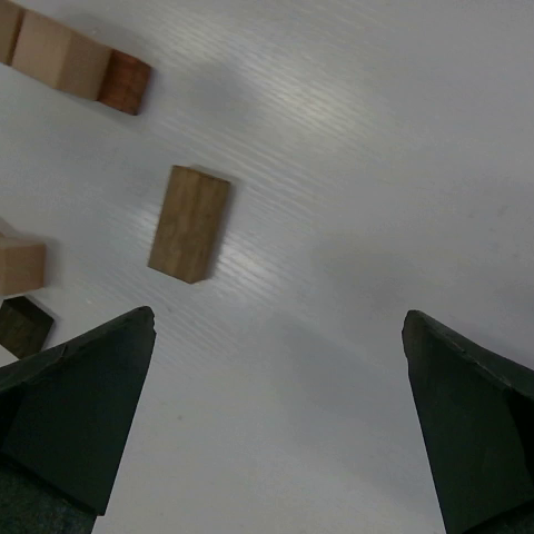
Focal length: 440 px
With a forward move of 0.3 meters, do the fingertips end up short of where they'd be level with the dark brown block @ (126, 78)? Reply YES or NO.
NO

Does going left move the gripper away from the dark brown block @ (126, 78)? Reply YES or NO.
NO

